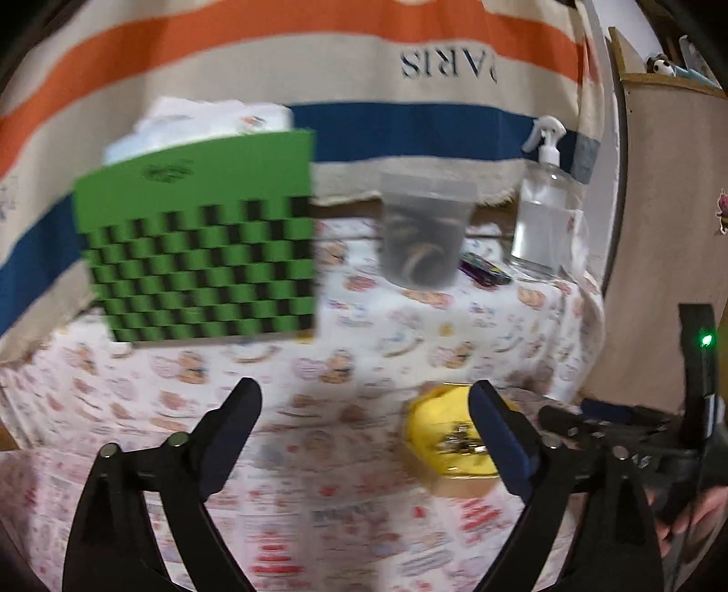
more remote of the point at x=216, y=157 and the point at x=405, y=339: The point at x=405, y=339.
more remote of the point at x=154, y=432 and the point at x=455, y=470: The point at x=154, y=432.
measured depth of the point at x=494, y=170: 267mm.
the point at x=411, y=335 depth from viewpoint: 252mm.
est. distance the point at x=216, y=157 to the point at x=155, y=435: 296mm.
